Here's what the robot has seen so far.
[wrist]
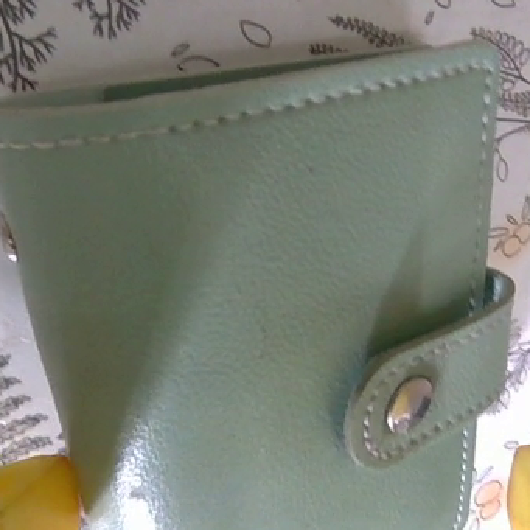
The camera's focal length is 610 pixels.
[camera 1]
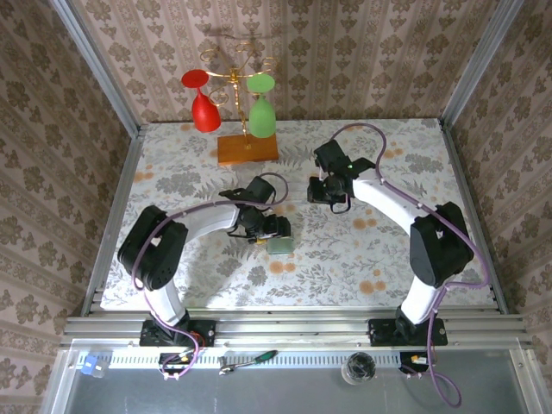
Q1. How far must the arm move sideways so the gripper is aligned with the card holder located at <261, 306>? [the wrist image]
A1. Left 0.2 in

